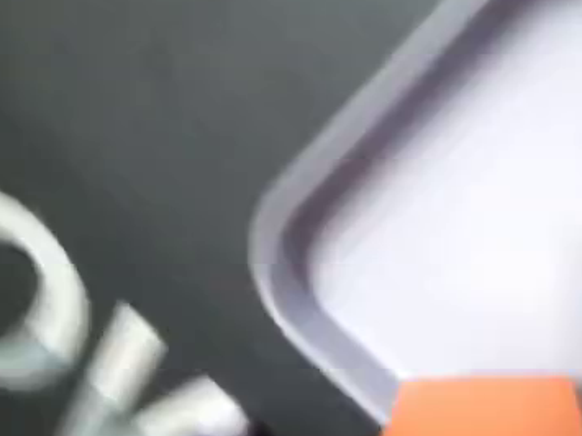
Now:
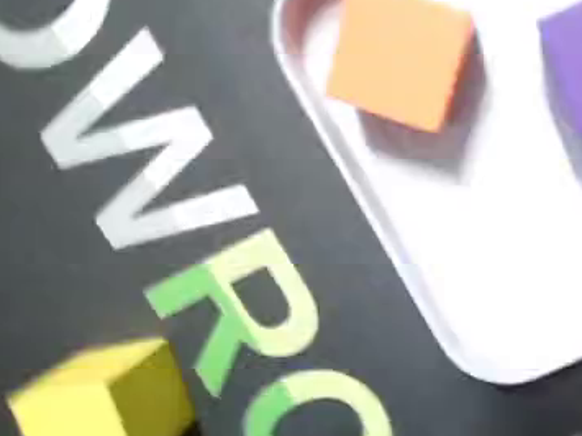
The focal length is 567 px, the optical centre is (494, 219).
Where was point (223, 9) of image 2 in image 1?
[204, 254]
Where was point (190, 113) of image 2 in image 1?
[205, 384]
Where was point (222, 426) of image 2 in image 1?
out of view
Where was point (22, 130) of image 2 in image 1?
out of view
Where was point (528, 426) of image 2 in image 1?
out of view
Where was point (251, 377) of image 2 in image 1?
out of view
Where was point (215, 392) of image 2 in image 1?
out of view
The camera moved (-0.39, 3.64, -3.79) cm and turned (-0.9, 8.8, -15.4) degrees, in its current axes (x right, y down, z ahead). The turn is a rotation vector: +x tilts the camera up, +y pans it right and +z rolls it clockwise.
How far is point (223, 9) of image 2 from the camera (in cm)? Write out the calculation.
Same point in image 1: (204, 254)
Lens distortion: small
With the camera's turn undone = (204, 254) rotated by (0.9, -8.8, 15.4) degrees = (87, 150)
Shift in y = 150 - 9 = 141 px
Pixels from centre = 150 - 219 = -69 px
Depth = (focal length × move down - pixels from centre × move ahead) / shift = (567 × 3.64 - (-69) × (-3.79)) / 141 = (2063.88 - 261.51) / 141 = 1802.37 / 141 = 12.8 cm
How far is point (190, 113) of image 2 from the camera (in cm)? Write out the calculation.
Same point in image 1: (205, 384)
Lens distortion: small
With the camera's turn undone = (205, 384) rotated by (0.9, -8.8, 15.4) degrees = (50, 288)
Shift in y = 288 - 113 = 175 px
Pixels from centre = 288 - 219 = 69 px
Depth = (focal length × move down - pixels from centre × move ahead) / shift = (567 × 3.64 - 69 × (-3.79)) / 175 = (2063.88 - (-261.51)) / 175 = 2325.39 / 175 = 13.3 cm
